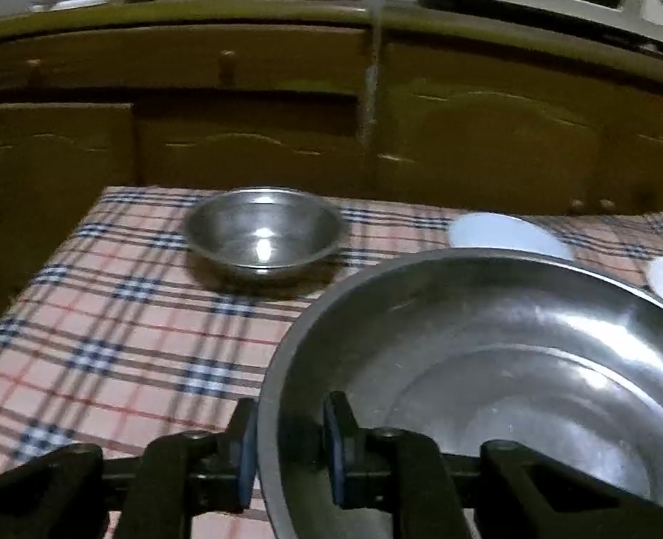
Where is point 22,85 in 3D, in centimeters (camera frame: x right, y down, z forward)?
(-53.6, -33.2, 77.3)

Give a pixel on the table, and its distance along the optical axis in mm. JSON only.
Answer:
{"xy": [128, 345], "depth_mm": 418}

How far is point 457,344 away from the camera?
0.220 meters

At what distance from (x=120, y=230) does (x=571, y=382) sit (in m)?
0.517

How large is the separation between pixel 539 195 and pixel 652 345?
628 mm

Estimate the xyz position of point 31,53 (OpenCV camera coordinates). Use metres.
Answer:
(-0.502, -0.376, 0.739)

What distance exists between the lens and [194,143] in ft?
2.682

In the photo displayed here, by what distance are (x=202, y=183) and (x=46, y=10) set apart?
46.2 cm

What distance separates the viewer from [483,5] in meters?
0.766

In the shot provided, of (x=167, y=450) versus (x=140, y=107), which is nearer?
(x=167, y=450)

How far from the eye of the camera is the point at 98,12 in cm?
70.8

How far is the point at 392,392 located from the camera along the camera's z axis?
20.1cm

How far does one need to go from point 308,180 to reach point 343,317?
2.162ft

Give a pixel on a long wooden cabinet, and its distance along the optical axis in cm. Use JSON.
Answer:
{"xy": [474, 126], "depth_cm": 75.1}

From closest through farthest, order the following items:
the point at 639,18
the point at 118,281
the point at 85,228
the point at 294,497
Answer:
the point at 294,497 → the point at 118,281 → the point at 85,228 → the point at 639,18

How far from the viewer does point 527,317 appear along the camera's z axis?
0.227 meters

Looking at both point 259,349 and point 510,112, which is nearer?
point 259,349

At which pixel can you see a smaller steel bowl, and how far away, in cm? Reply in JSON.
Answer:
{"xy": [263, 235], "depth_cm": 56.0}

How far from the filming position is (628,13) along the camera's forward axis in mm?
682

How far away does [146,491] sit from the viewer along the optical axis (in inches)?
3.05
